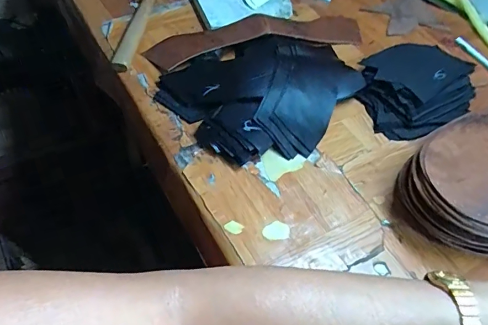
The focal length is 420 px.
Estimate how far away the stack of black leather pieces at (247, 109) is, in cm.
54.3
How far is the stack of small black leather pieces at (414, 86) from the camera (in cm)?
55.8
